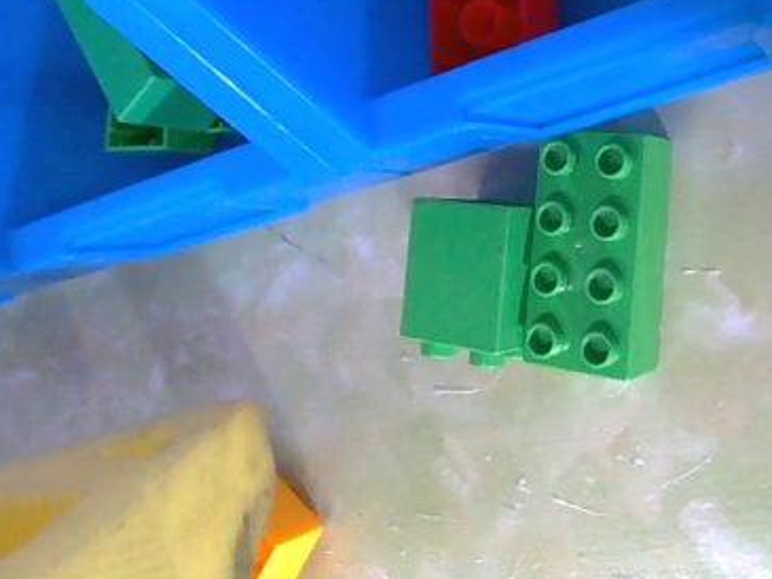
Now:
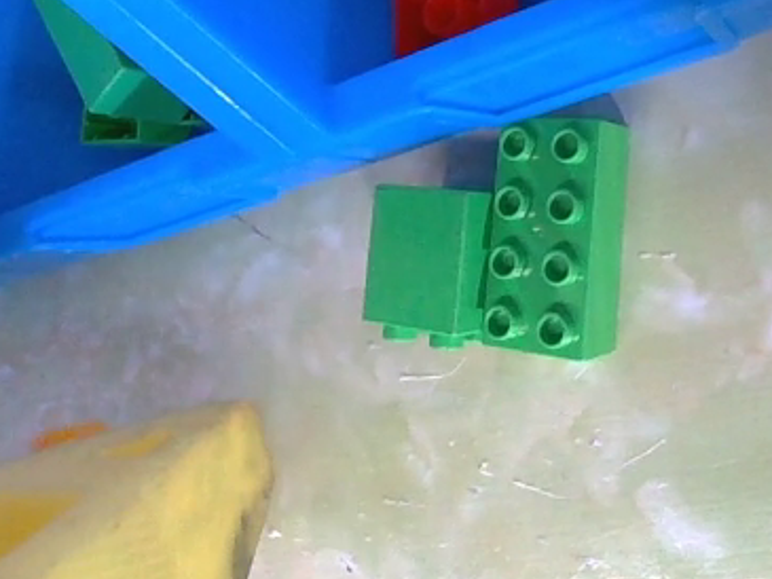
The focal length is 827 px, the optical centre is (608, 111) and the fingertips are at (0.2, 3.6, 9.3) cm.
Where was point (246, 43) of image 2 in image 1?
[286, 57]
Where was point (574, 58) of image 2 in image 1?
[623, 74]
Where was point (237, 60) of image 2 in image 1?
[275, 73]
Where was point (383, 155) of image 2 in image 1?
[420, 167]
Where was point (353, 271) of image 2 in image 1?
[386, 282]
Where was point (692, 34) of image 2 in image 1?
[744, 50]
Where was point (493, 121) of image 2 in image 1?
[535, 135]
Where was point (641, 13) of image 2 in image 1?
[695, 32]
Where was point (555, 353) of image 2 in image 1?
[600, 373]
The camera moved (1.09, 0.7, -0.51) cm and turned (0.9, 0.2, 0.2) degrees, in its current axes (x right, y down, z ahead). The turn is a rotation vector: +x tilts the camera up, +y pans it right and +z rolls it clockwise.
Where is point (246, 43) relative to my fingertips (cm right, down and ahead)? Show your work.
Match in image 1: (286, 57)
Lens distortion: small
Without the rotation = (286, 57) rotated by (-0.9, -0.2, -0.2) degrees = (283, 71)
Shift in x = 283 − 246 = 37 px
Pixels from centre = 283 − 608 = -325 px
Depth = (focal length × move right − pixels from centre × move ahead) / shift = (827 × 1.09 − (-325) × (-0.51)) / 37 = (901.43 − 165.75) / 37 = 735.68 / 37 = 19.9 cm
Right of the camera = (x − centre x) × depth / focal length = (246 − 608) × 19.9 / 827 = -8.7 cm
Down from the camera = (y − centre y) × depth / focal length = (43 − 111) × 19.9 / 827 = -1.6 cm
Offset = (right, down, depth) − fingertips = (-8.7, -1.6, 19.9) − (0.2, 3.6, 9.3) = (-8.9, -5.2, 10.6) cm
Would the fingertips close on that exact spot? no
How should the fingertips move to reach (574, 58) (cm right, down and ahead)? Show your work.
Match in image 1: (623, 74)
Lens distortion: small
Without the rotation = (623, 74) rotated by (-0.9, -0.2, -0.2) degrees = (620, 87)
Shift in x = 620 − 574 = 46 px
Pixels from centre = 620 − 608 = 12 px
Depth = (focal length × move right − pixels from centre × move ahead) / shift = (827 × 1.09 − 12 × (-0.51)) / 46 = (901.43 − (-6.12)) / 46 = 907.55 / 46 = 19.7 cm
Right of the camera = (x − centre x) × depth / focal length = (574 − 608) × 19.7 / 827 = -0.8 cm
Down from the camera = (y − centre y) × depth / focal length = (58 − 111) × 19.7 / 827 = -1.3 cm
Offset = (right, down, depth) − fingertips = (-0.8, -1.3, 19.7) − (0.2, 3.6, 9.3) = (-1.0, -4.9, 10.4) cm
Would the fingertips close on that exact spot? no
